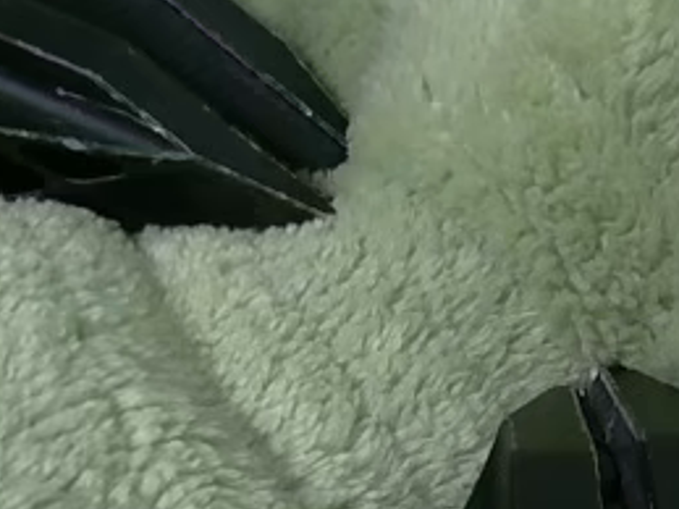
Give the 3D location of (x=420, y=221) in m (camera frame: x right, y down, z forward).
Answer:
(0.009, -0.003, 0.107)

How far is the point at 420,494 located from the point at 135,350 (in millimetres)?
29

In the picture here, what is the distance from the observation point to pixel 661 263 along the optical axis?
0.291ft

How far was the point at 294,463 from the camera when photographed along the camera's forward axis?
8.8cm

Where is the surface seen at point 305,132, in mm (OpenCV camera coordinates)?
(-3, -14, 121)

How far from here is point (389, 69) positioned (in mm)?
116

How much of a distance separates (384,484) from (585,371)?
2.1cm

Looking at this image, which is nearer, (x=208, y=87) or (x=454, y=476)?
(x=454, y=476)

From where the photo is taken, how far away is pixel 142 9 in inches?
5.19

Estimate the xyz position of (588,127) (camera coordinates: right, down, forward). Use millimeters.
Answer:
(23, -12, 95)

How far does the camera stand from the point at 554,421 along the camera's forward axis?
3.05 inches

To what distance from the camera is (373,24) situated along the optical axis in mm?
121

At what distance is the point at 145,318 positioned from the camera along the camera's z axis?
3.96 inches

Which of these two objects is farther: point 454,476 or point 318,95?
point 318,95

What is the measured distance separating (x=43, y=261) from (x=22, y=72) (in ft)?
0.091

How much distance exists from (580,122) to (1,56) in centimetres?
6.3

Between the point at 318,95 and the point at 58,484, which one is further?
the point at 318,95

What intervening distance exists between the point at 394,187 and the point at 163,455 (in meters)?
0.041

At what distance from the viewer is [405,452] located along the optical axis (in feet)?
0.293

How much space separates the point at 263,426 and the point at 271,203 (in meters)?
0.031

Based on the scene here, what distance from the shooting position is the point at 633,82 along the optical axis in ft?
0.303
